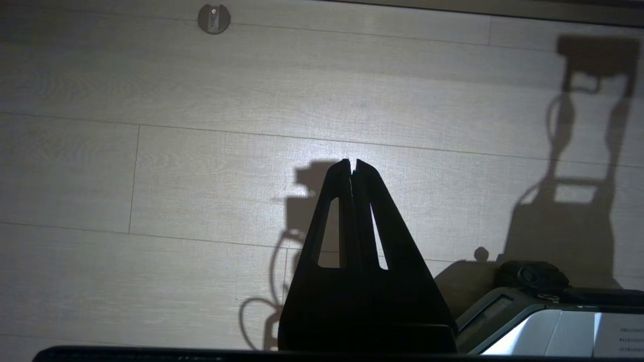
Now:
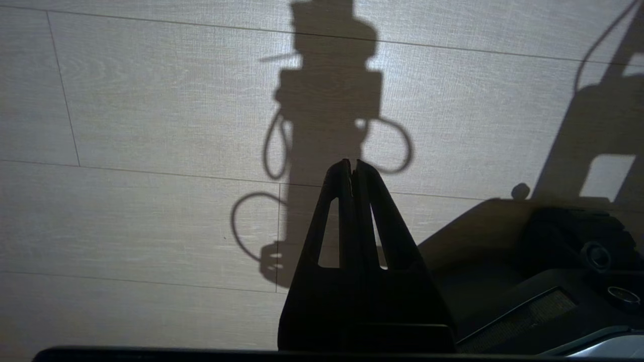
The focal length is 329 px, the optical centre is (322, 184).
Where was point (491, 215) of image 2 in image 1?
[462, 276]
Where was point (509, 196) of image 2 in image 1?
[473, 258]
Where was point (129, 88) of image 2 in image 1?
[182, 173]
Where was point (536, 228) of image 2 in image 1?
[499, 282]
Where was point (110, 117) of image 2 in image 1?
[163, 194]
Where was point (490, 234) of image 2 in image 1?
[465, 294]
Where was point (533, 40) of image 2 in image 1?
[464, 142]
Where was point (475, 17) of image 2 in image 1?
[422, 128]
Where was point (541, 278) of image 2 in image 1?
[491, 293]
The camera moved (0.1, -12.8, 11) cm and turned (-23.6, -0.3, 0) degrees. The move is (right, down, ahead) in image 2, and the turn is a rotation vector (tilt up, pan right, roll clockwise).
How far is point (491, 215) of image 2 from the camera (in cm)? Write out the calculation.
In image 1: (462, 276)
Lens distortion: small
With the camera's turn undone = (462, 276) rotated by (23.6, 0.3, 0) degrees = (460, 138)
Shift in y = 138 − 215 = -77 px
Pixels from centre = 138 − 184 = -46 px
Depth = (focal length × move down − pixels from centre × move ahead) ÷ shift = (329 × (-12.8) − (-46) × 11) ÷ (-77) = (-4211.2 − (-506)) ÷ (-77) = -3705.2 ÷ (-77) = 48.1 cm
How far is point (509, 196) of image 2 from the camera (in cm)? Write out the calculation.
In image 1: (473, 258)
Lens distortion: small
With the camera's turn undone = (473, 258) rotated by (23.6, 0.3, 0) degrees = (474, 121)
Shift in y = 121 − 196 = -75 px
Pixels from centre = 121 − 184 = -63 px
Depth = (focal length × move down − pixels from centre × move ahead) ÷ shift = (329 × (-12.8) − (-63) × 11) ÷ (-75) = (-4211.2 − (-693)) ÷ (-75) = -3518.2 ÷ (-75) = 46.9 cm
